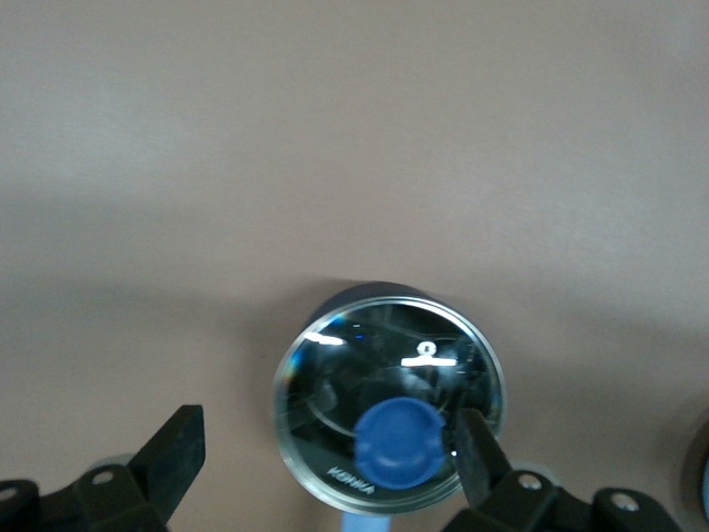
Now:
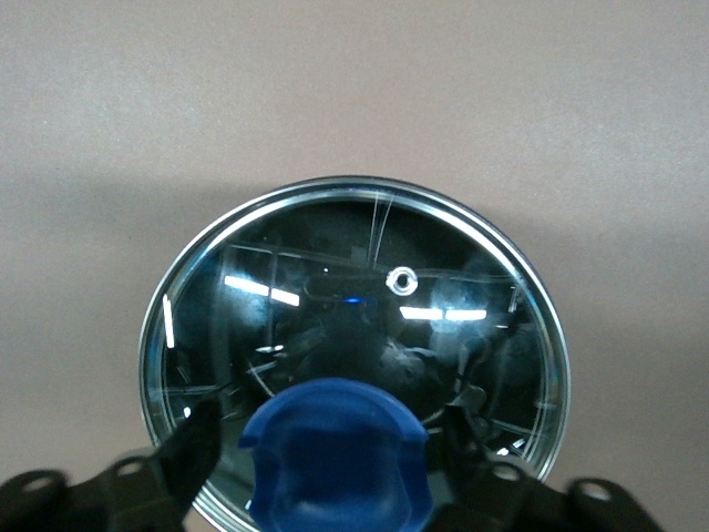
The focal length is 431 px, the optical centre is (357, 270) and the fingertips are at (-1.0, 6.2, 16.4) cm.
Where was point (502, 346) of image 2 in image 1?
[472, 387]
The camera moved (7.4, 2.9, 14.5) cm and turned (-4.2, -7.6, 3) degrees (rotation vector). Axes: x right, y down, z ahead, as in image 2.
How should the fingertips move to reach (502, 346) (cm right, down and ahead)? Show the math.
In image 1: (472, 387)
Lens distortion: small
With the camera's turn undone = (472, 387) rotated by (4.2, 7.6, -3) degrees = (539, 350)
Shift in x = 539 - 502 = 37 px
Pixels from centre = 539 - 357 = 182 px
Depth = (focal length * move right - pixels from centre * move ahead) / shift = (431 * 7.4 - 182 * 14.5) / 37 = (3189.4 - 2639) / 37 = 550.4 / 37 = 14.9 cm
Right of the camera = (x - centre x) * depth / focal length = (502 - 357) * 14.9 / 431 = 5.0 cm
Down from the camera = (y - centre y) * depth / focal length = (346 - 270) * 14.9 / 431 = 2.6 cm
From the fingertips = (right, down, depth) - fingertips = (5.0, 2.6, 14.9) - (-1.0, 6.2, 16.4) = (6.0, -3.6, -1.5) cm
If I closed now, would that point be between the fingertips? no
